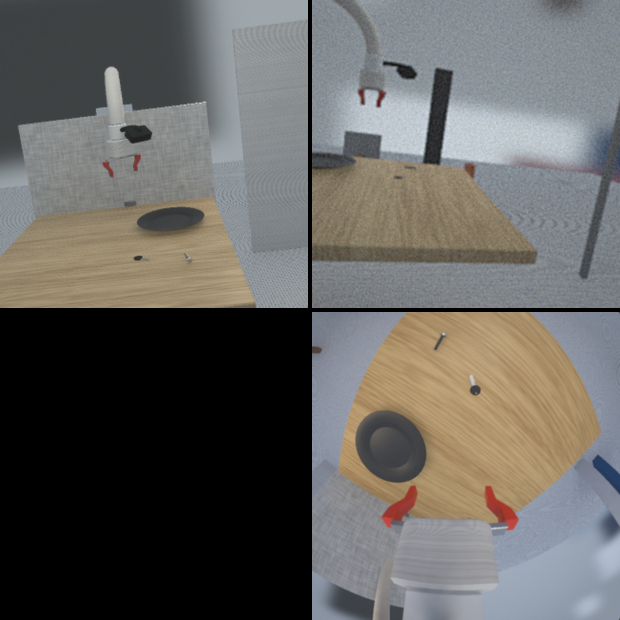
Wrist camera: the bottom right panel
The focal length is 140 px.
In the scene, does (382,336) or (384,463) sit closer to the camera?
(384,463)

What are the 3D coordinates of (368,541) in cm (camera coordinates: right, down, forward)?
(-31.1, 24.6, 31.6)

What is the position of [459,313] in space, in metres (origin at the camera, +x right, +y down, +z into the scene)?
(-0.008, -0.341, 0.169)

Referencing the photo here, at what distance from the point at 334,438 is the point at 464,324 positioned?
1.639m

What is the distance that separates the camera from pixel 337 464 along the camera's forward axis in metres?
1.169

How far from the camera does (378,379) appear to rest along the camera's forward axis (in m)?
0.241

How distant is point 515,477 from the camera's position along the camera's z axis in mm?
431

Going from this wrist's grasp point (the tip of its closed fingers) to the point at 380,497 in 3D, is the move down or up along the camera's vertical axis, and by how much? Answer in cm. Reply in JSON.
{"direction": "down", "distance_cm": 9.8}

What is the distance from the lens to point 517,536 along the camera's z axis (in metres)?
2.210

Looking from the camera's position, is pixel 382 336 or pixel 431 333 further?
pixel 382 336

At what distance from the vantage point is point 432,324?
7.20 inches

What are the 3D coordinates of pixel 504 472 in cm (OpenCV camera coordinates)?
(12.1, 2.1, 41.8)

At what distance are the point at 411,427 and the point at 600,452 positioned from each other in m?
2.260

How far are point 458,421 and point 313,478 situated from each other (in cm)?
179.4

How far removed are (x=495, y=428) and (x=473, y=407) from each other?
8.1cm

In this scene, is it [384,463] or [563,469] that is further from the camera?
[563,469]

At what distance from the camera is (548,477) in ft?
1.456

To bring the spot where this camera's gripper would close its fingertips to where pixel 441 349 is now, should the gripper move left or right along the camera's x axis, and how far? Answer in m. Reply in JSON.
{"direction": "left", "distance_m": 0.033}

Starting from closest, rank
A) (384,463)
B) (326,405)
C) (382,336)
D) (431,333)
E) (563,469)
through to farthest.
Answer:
(431,333) → (384,463) → (563,469) → (382,336) → (326,405)

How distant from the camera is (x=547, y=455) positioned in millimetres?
392

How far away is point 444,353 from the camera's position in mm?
229

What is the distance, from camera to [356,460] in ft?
1.179

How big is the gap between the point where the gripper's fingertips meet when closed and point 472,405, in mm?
230

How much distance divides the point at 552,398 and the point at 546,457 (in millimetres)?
187

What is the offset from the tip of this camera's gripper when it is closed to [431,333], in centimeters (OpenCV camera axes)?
(-5.3, -32.0, 4.7)

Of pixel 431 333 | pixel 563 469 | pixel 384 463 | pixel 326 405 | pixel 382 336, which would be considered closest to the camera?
pixel 431 333

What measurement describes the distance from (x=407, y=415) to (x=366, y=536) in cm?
39.9
